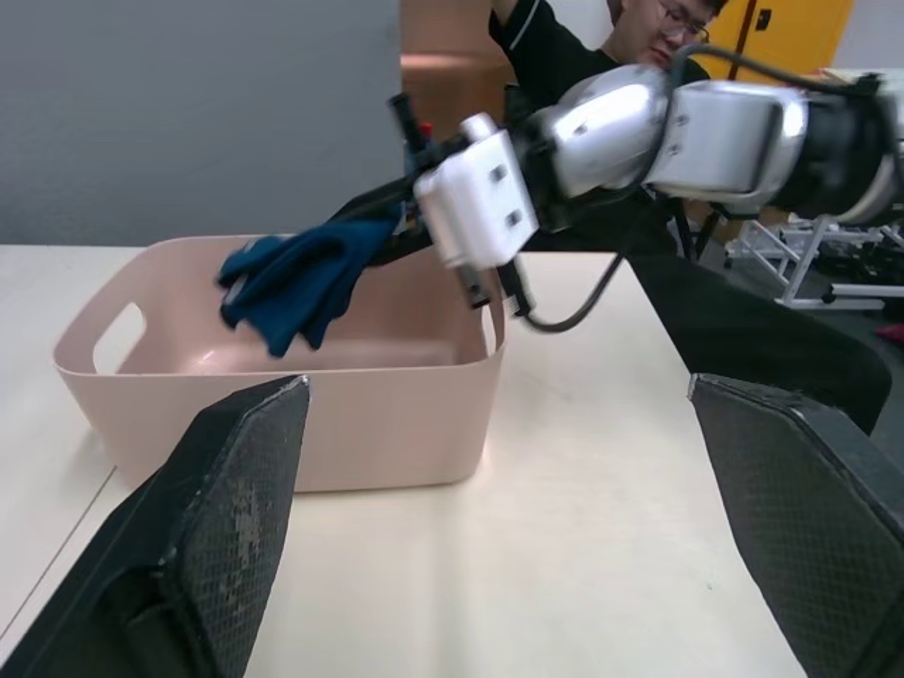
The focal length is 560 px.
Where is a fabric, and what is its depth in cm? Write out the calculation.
Pixel: (290, 286)
Endpoints: (302, 233), (324, 332)
Size in the image = √((324 - 302)² + (332 - 233)²) = 101 px
Actual size ≈ 5.4 cm
Distance from the camera = focal length · actual size / size in the image = 560 · 5.4 / 101 = 29.9 cm
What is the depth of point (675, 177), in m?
0.277
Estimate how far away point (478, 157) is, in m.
0.214
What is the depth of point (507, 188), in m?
0.228
